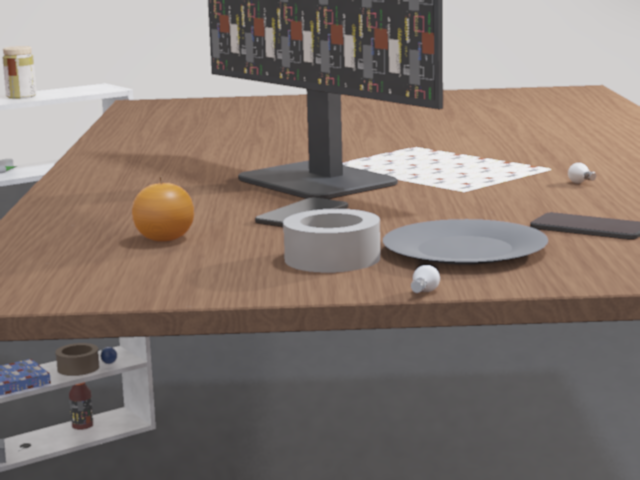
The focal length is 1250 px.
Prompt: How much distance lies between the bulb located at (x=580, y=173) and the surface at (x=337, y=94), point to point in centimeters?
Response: 38

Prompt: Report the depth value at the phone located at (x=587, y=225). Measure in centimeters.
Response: 160

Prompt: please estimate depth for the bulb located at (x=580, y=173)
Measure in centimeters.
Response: 186

